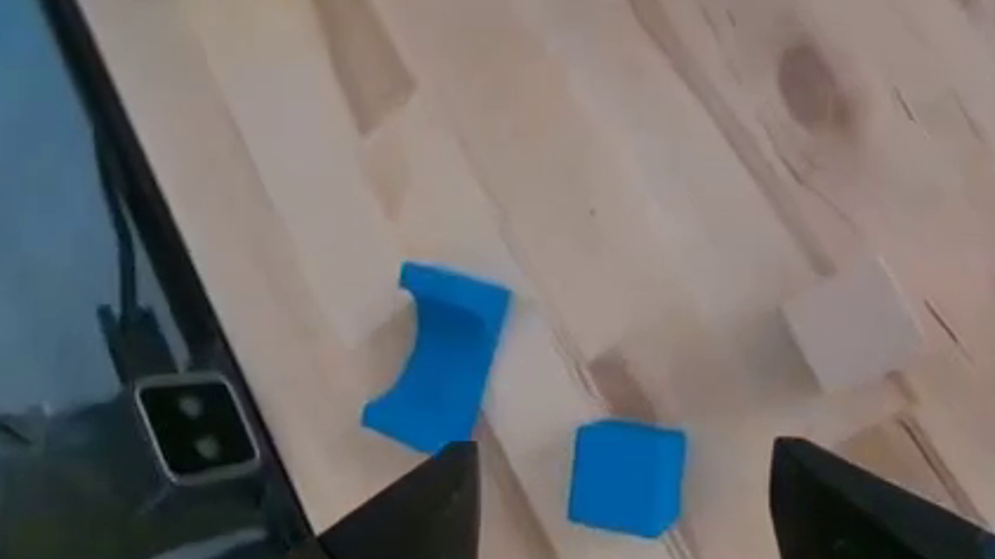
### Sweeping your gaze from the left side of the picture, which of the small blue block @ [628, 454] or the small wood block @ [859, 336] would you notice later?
the small wood block

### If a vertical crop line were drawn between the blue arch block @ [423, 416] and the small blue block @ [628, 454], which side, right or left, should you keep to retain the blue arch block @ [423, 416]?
left

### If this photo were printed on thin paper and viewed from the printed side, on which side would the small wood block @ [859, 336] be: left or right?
right

